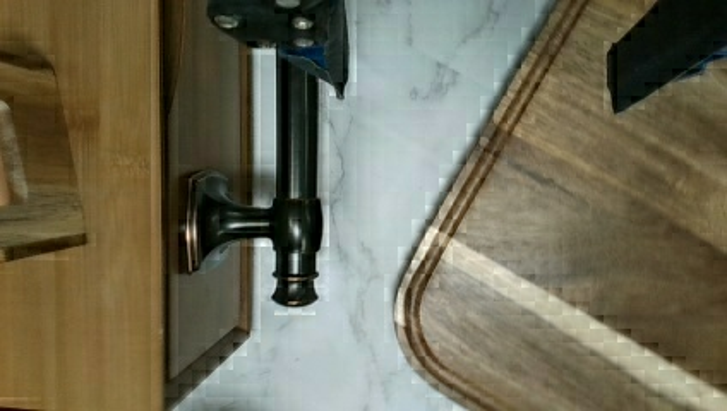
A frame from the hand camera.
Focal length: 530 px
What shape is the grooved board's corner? Rounded
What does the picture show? A dark metal bar handle on a wooden piece sits over a white marbled surface, with a grooved wooden board to the right and black gripper fingers at the top.
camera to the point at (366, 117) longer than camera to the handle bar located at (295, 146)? yes
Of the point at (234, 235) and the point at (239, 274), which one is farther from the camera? the point at (239, 274)
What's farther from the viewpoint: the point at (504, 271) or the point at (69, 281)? the point at (504, 271)
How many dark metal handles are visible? There is one dark metal handle.
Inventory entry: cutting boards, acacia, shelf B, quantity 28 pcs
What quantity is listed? 28 pcs
